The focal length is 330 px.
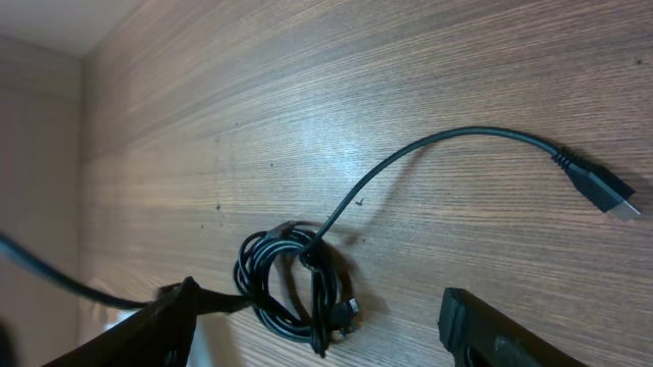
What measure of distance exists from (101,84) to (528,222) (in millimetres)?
876

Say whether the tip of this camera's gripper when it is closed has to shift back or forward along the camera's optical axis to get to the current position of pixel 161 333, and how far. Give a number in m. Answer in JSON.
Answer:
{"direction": "back", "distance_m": 0.020}

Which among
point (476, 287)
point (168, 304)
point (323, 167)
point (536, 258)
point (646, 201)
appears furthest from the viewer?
point (323, 167)

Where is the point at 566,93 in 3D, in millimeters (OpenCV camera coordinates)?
(154, -57, 207)

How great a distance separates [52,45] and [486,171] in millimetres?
989

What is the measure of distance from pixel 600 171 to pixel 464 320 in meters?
0.173

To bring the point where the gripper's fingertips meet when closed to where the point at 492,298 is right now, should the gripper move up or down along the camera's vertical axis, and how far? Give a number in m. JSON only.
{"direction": "down", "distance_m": 0.047}

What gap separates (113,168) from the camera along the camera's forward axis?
69.7cm

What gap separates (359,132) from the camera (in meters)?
0.305

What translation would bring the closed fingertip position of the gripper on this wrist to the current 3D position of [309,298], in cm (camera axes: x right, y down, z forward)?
(-1.4, 8.4, 24.4)

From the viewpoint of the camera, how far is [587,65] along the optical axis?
20.1cm

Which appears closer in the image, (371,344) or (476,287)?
(476,287)

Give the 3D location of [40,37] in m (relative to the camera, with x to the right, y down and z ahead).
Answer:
(-0.642, -0.331, 0.744)

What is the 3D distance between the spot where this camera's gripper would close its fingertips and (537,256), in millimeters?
185

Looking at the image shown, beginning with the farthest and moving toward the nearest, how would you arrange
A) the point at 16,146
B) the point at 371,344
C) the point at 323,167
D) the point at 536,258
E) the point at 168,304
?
the point at 16,146 > the point at 323,167 > the point at 371,344 > the point at 536,258 > the point at 168,304

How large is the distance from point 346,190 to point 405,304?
0.112 meters

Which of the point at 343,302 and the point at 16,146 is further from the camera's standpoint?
the point at 16,146

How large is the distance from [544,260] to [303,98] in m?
0.256

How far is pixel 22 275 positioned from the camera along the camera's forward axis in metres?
0.763

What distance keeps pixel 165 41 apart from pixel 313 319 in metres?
0.513

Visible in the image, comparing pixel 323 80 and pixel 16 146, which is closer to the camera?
pixel 323 80

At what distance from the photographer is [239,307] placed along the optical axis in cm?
28.5

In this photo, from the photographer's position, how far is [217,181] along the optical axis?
17.61 inches

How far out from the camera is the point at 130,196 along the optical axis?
25.01 inches

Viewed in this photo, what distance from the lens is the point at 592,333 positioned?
7.73 inches

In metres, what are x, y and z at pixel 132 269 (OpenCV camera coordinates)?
(-0.363, 0.165, 0.625)

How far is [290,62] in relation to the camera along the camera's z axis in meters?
0.364
